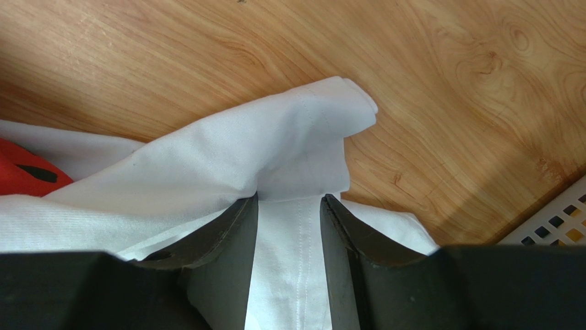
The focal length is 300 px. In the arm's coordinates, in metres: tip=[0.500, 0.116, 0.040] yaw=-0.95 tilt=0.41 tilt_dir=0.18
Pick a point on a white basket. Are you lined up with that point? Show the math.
White basket: pixel (554, 227)
Where the gripper would land: (283, 185)
Error right in the picture ≈ 0.173 m
Error up in the picture ≈ -0.041 m
Picture right, in the arm's axes = (cos(yaw), sin(yaw)) = (cos(-0.95), sin(-0.95)) = (0.582, -0.813)
Picture up, in the arm's axes = (-sin(yaw), cos(yaw)) = (0.813, 0.582)
Move = error right × picture right + error up × picture up = 0.173 × (0.582, -0.813) + (-0.041) × (0.813, 0.582) = (0.067, -0.165) m
Goal = tip + move = (0.500, 0.116) + (0.067, -0.165) = (0.567, -0.049) m
Distance to move = √(0.067² + (-0.165)²) = 0.178 m
Lined up (within 0.02 m)? 0.178 ≥ 0.02, so no
